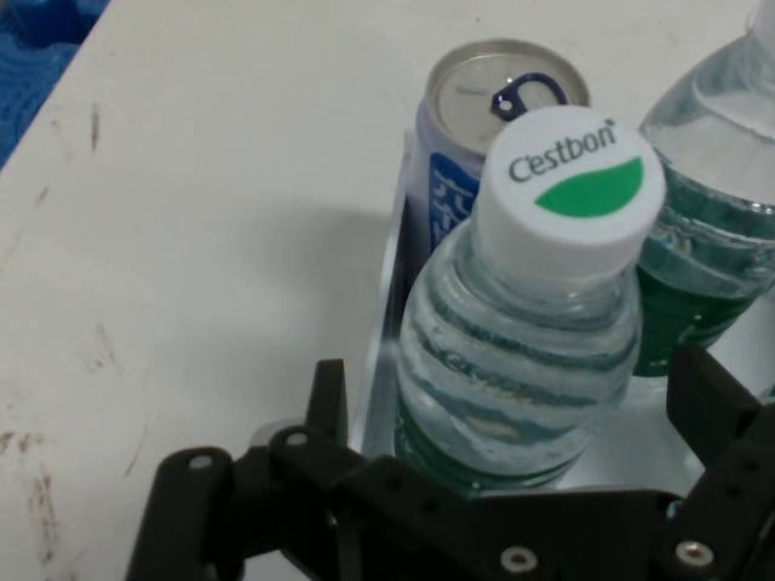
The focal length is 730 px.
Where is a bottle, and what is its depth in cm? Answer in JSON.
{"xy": [521, 327], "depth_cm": 15.3}
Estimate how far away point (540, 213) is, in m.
0.130
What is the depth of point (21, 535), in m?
0.277
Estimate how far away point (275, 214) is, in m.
0.358
